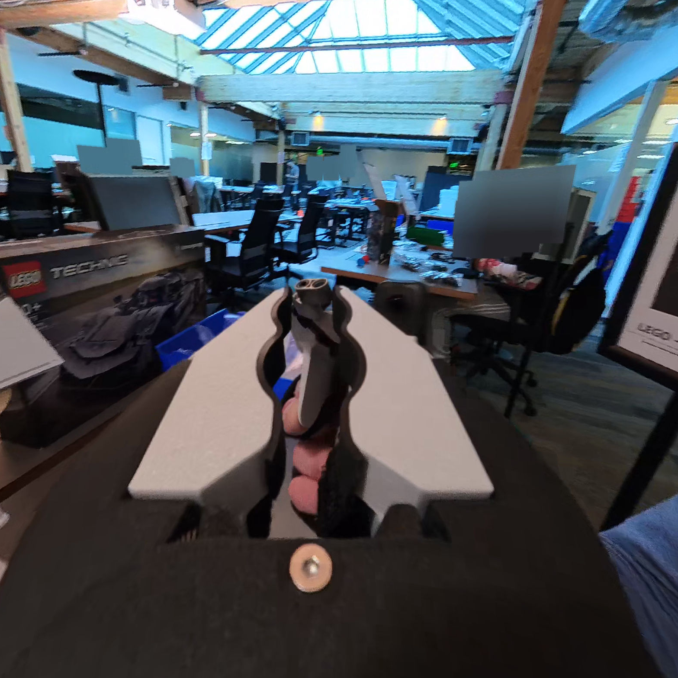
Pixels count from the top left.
[request] What depth would a depth sensor at the camera report for the spot at (453,396)? Measure in millimeters.
[reply] 85
[request] Distance of the spot at (172,495) from the lens? Measure in millimeters.
[reply] 61
[request] Roughly how far is the spot at (135,9) from the spot at (455,434) in the actual scene? Measure in millimeters.
[reply] 5110
[request] how about the spot at (596,380), is it farther than 1100 millimetres from the camera
Yes or no?
[reply] Yes
[request] Tell me which of the spot at (162,213) and the spot at (406,322) sits nearer to the lens.
[reply] spot at (406,322)
[request] What's the depth of the spot at (135,9) in this frame? Measure in millimeters.
[reply] 3277
[request] Tell me the distance from the viewpoint to the spot at (455,434). Measure in millimeters.
[reply] 76
